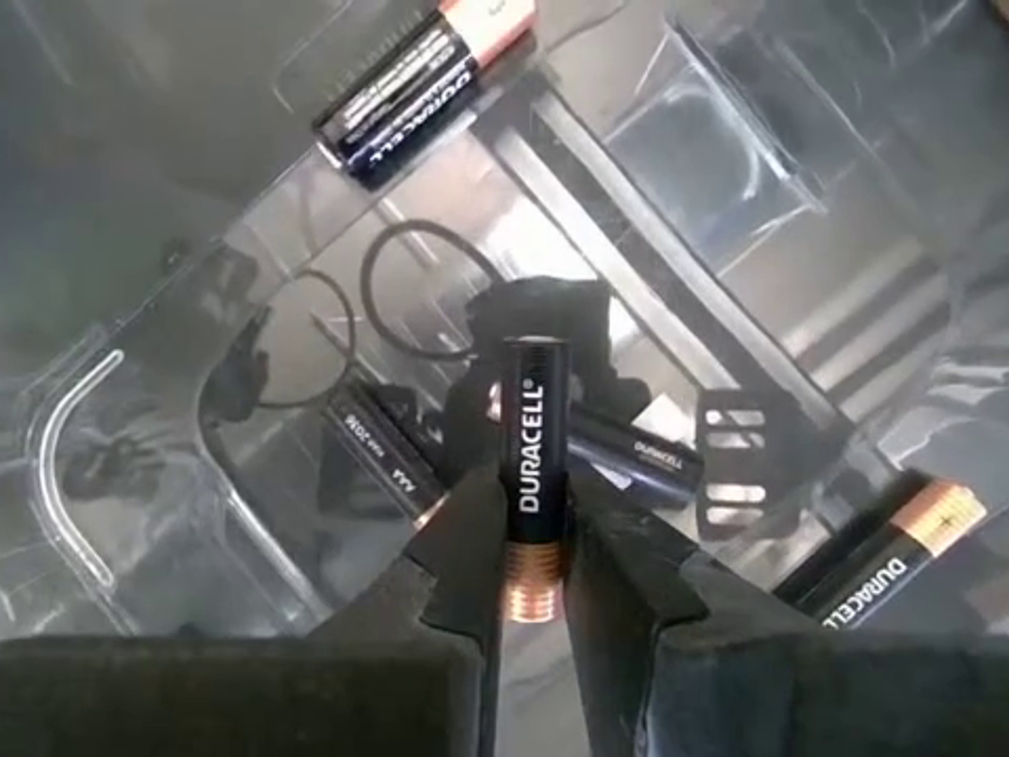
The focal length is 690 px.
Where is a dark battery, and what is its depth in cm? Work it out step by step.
Location: (524, 474)
Edge pixels: (534, 335), (534, 621)
Size in pixels = 621 - 335 = 286 px
Physical size ≈ 4.3 cm
Depth = focal length × physical size / size in pixels = 690 × 4.3 / 286 = 10.4 cm
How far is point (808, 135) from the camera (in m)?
0.139
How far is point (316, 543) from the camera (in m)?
0.157
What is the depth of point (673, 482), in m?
0.142
